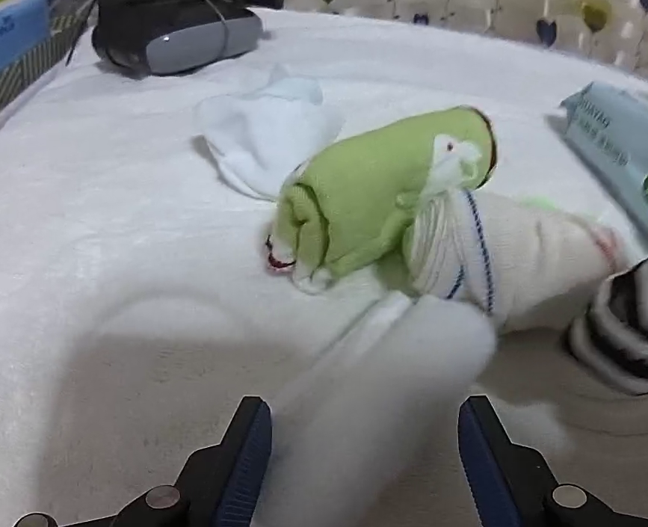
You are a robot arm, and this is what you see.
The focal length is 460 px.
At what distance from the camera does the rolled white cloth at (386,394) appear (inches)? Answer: 4.9 inches
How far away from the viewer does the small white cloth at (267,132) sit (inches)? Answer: 8.1 inches
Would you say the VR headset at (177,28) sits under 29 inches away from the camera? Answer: yes
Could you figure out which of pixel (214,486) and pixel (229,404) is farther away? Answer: pixel (229,404)
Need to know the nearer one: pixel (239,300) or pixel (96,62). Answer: pixel (239,300)
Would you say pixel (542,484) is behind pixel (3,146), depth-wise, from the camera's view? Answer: no
